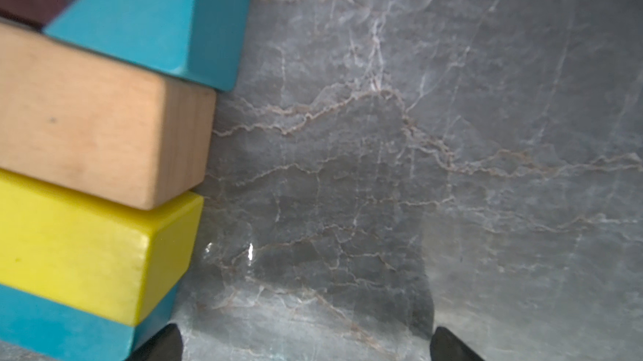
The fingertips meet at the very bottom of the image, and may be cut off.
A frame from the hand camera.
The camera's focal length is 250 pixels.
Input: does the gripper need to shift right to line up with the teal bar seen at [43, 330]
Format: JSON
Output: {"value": false}
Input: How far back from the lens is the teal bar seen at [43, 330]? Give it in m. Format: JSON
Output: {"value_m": 0.073}
